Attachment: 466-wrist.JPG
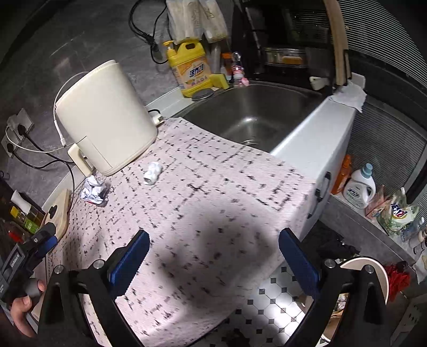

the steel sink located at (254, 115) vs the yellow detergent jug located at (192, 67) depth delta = 8.9 cm.
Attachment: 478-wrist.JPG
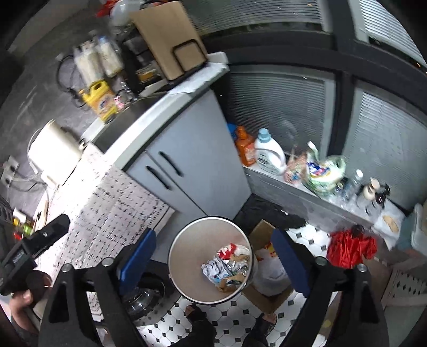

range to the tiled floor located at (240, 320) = 74.8 cm.
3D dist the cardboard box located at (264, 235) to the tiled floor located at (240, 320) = 62.1 cm.
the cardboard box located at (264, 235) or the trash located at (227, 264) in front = The trash.
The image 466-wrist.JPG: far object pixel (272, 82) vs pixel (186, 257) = Pixel (272, 82).
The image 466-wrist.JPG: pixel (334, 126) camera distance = 26.1 cm.
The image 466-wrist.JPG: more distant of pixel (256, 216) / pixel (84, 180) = Pixel (84, 180).
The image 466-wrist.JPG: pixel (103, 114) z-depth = 27.5 cm.
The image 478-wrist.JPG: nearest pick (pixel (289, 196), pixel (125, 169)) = Pixel (125, 169).
